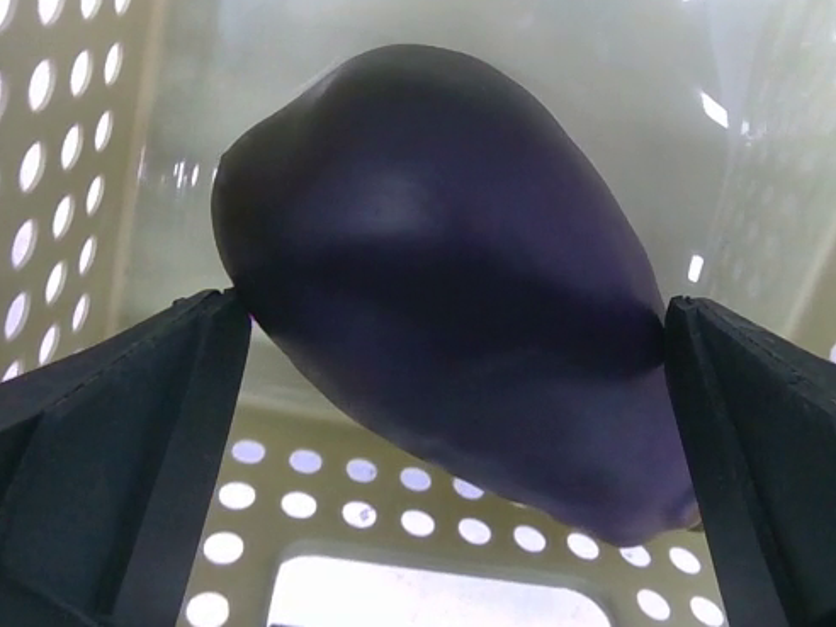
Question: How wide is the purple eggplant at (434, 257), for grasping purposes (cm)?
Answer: The breadth of the purple eggplant at (434, 257) is about 6.3 cm.

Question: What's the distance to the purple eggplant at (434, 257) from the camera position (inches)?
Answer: The purple eggplant at (434, 257) lies at roughly 4.7 in from the camera.

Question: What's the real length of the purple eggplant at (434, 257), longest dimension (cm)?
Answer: The object referred to as the purple eggplant at (434, 257) is roughly 11.5 cm long.

